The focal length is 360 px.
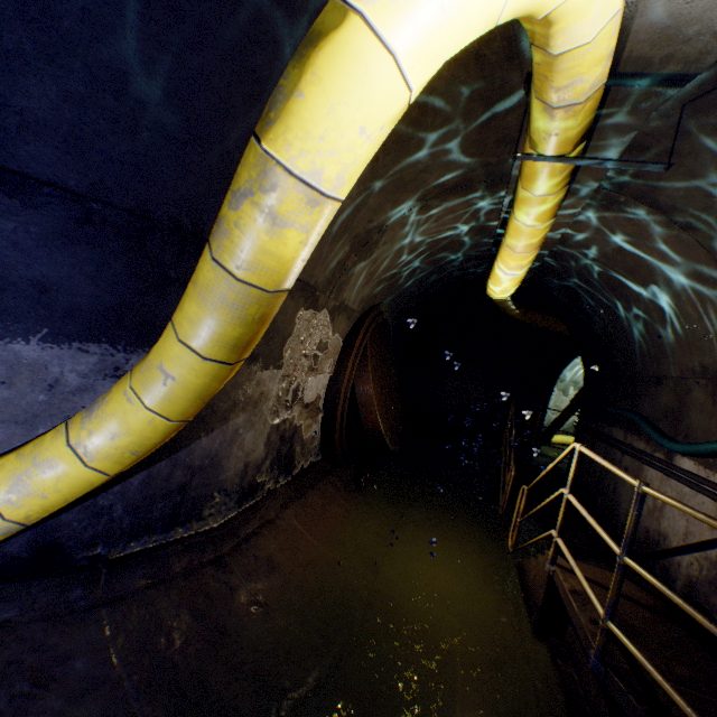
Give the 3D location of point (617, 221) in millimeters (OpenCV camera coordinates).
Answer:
(2914, -1542, 4027)

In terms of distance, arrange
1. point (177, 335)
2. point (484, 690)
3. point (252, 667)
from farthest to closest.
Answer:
point (484, 690) > point (252, 667) > point (177, 335)

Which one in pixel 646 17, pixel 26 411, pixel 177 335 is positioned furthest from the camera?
pixel 26 411

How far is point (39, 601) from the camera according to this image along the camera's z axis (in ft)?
7.89

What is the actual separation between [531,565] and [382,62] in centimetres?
506

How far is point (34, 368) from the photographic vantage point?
226 cm

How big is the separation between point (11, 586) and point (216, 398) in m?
1.71

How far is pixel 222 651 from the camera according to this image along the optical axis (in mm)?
2750

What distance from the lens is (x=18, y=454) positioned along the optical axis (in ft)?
6.21

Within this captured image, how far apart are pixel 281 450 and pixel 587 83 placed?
14.1ft

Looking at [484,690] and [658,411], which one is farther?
[658,411]

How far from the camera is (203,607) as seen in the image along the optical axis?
9.68 feet

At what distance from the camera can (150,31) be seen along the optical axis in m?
1.91

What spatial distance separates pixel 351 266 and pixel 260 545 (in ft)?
10.9

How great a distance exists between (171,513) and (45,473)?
140 cm

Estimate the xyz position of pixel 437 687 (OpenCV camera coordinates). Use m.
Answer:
(0.68, 2.83, 3.09)

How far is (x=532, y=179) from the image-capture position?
298 centimetres

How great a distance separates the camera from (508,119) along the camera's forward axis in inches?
118

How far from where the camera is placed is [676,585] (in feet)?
12.8

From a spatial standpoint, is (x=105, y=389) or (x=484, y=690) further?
(x=484, y=690)

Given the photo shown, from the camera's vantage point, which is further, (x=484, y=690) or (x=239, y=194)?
(x=484, y=690)

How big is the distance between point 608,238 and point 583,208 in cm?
61

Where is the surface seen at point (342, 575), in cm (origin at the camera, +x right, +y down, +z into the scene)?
(-18, 245, 405)
